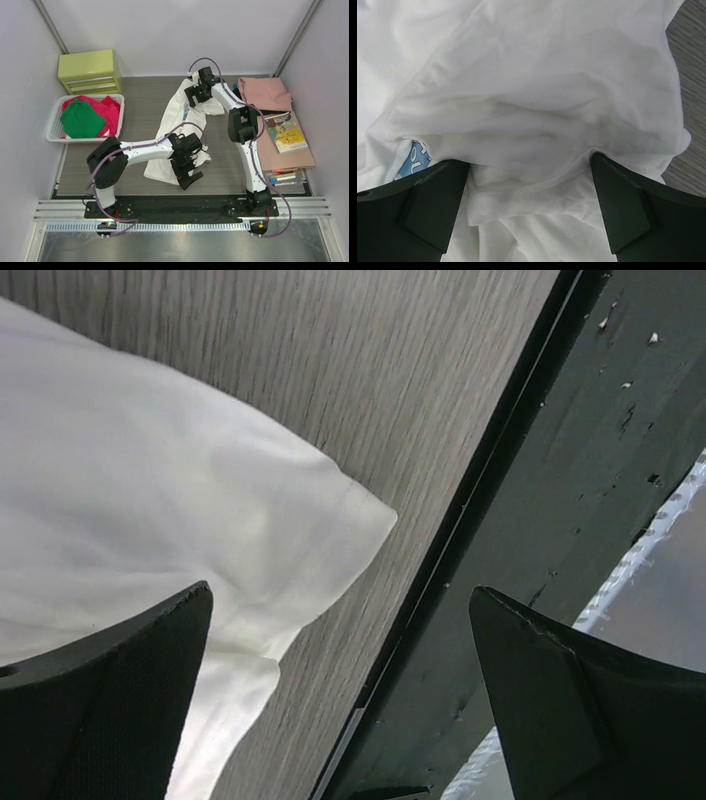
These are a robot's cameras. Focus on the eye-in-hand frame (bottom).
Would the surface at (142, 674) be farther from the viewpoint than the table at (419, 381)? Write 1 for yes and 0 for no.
0
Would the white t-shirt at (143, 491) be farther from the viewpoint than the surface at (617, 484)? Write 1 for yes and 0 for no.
0
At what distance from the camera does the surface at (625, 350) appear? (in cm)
16.0 centimetres from the camera.
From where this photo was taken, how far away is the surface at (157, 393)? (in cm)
Roughly 12.0 centimetres.
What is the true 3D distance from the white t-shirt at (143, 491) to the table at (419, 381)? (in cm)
It comes to 9.6 centimetres.
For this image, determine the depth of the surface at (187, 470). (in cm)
It's roughly 13.5 centimetres from the lens.
